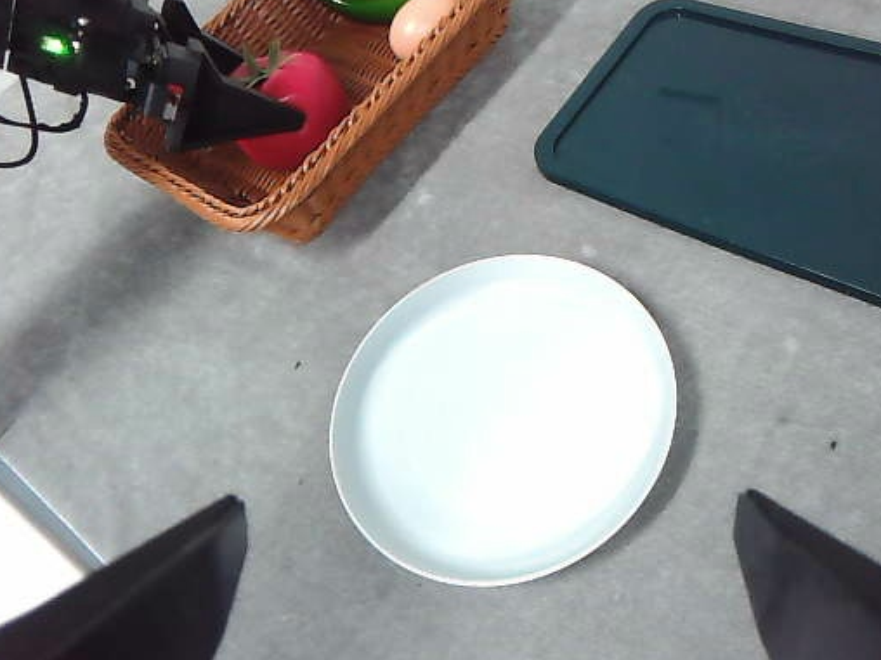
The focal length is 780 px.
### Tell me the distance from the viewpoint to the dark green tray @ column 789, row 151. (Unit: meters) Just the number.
0.448

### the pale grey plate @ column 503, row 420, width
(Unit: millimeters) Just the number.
184

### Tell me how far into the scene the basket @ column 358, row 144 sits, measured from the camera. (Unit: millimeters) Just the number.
500

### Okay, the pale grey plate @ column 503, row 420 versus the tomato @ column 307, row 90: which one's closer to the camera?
pale grey plate

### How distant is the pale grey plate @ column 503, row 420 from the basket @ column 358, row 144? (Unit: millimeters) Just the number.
209

